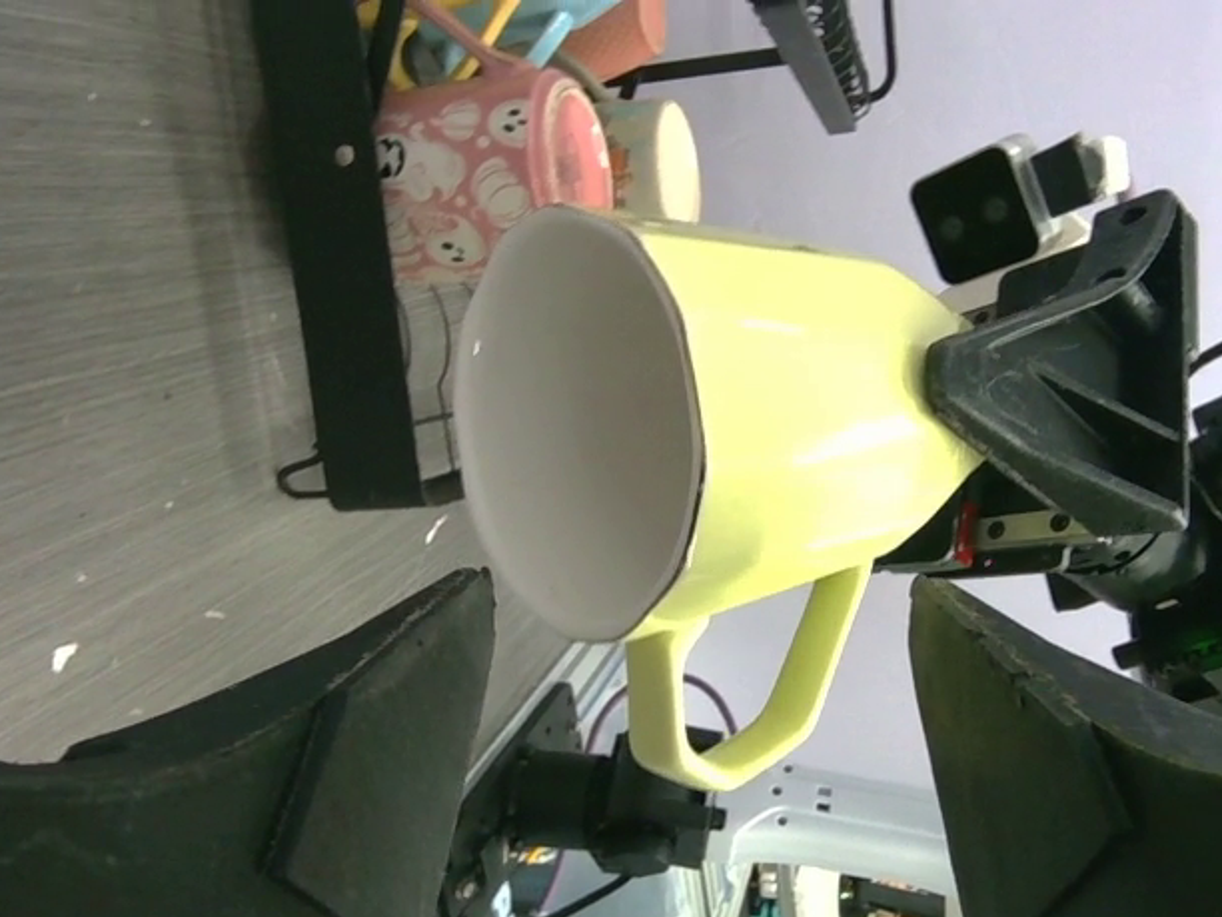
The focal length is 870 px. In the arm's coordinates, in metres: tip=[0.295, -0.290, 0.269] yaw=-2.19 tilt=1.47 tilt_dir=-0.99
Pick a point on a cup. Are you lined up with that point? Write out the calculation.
Cup: at (709, 454)
Where the gripper would land if lowered straight down: (676, 589)
Error right in the picture ≈ -0.017 m (measured parallel to the ground, though from here the point appears right of the landing spot)
Error up in the picture ≈ 0.019 m
Picture right, in the arm's axes = (cos(yaw), sin(yaw)) = (cos(-2.19), sin(-2.19)) = (-0.580, -0.814)
Picture up, in the arm's axes = (-sin(yaw), cos(yaw)) = (0.814, -0.580)
Move = error right · picture right + error up · picture up = -0.017 · (-0.580, -0.814) + 0.019 · (0.814, -0.580) = (0.025, 0.003) m
Goal = tip + move = (0.295, -0.290) + (0.025, 0.003) = (0.320, -0.287) m
Length of the move = √(0.025² + 0.003²) = 0.025 m
Lined up (within 0.02 m)? 0.025 ≥ 0.02, so no
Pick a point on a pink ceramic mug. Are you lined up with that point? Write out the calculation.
Pink ceramic mug: at (492, 144)
Where the gripper would land if lowered straight down: (676, 589)
Error right in the picture ≈ 0.114 m (measured parallel to the ground, though from here the point appears left of the landing spot)
Error up in the picture ≈ 0.212 m
Picture right, in the arm's axes = (cos(yaw), sin(yaw)) = (cos(-2.19), sin(-2.19)) = (-0.580, -0.814)
Picture up, in the arm's axes = (-sin(yaw), cos(yaw)) = (0.814, -0.580)
Move = error right · picture right + error up · picture up = 0.114 · (-0.580, -0.814) + 0.212 · (0.814, -0.580) = (0.106, -0.216) m
Goal = tip + move = (0.295, -0.290) + (0.106, -0.216) = (0.401, -0.506) m
Length of the move = √(0.106² + (-0.216)²) = 0.241 m
Lined up (within 0.02 m)? 0.241 ≥ 0.02, so no
